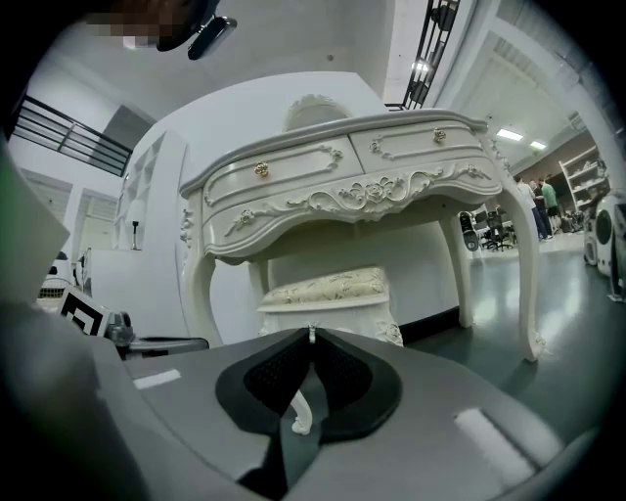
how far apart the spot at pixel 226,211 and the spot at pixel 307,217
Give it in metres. 0.172 metres.
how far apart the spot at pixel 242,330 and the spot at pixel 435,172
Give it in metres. 1.002 metres.
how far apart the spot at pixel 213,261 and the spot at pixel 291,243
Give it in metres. 0.329 metres.
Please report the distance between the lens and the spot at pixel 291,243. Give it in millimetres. 622 millimetres.
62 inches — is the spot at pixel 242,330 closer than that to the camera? Yes.
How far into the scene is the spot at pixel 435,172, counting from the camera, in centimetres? 22.5 centimetres.
